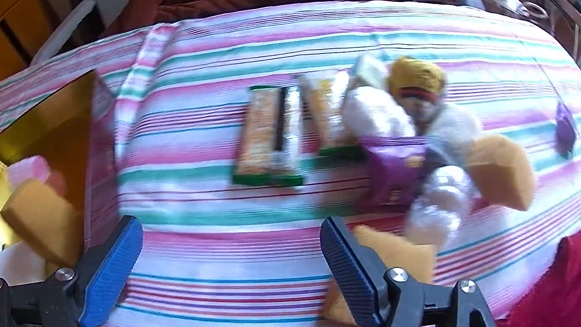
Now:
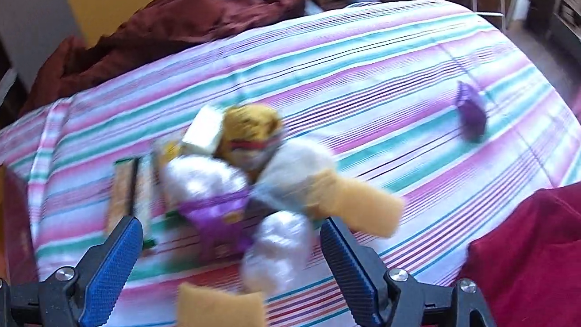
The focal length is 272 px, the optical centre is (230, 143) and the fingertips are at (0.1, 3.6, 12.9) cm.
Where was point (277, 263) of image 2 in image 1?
[449, 215]
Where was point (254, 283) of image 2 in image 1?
[423, 235]
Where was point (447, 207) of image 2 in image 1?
[546, 204]
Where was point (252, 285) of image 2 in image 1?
[420, 237]
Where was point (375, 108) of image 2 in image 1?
[497, 101]
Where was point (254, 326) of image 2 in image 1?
[423, 280]
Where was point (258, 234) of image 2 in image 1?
[430, 184]
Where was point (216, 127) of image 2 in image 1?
[382, 73]
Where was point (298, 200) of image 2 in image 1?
[463, 159]
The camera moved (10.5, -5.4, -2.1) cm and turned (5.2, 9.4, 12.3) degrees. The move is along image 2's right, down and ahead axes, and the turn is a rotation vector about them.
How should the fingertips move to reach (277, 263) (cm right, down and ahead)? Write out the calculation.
Match in image 1: (449, 215)
Lens distortion: too large to triangulate
Estimated depth ≈ 18.2 cm
Right of the camera ≈ 3.4 cm
Down from the camera ≈ 8.7 cm
Offset = (right, down, depth) − fingertips = (3.4, 8.7, 18.2) − (0.1, 3.6, 12.9) = (3.3, 5.1, 5.3) cm
Between the fingers? no
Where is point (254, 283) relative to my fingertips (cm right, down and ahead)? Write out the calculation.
Match in image 1: (423, 235)
Lens distortion: too large to triangulate
Estimated depth ≈ 18.4 cm
Right of the camera ≈ 1.8 cm
Down from the camera ≈ 10.5 cm
Offset = (right, down, depth) − fingertips = (1.8, 10.5, 18.4) − (0.1, 3.6, 12.9) = (1.7, 6.9, 5.5) cm
Between the fingers? no
